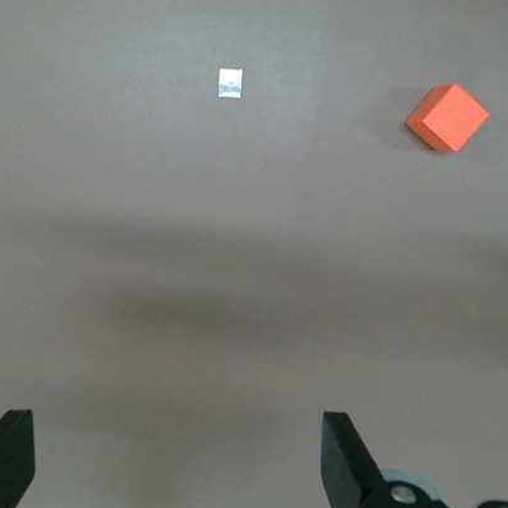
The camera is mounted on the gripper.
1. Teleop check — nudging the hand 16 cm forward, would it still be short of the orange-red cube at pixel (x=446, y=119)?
Yep.
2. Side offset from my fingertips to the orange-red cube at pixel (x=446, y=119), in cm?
25 cm to the right.
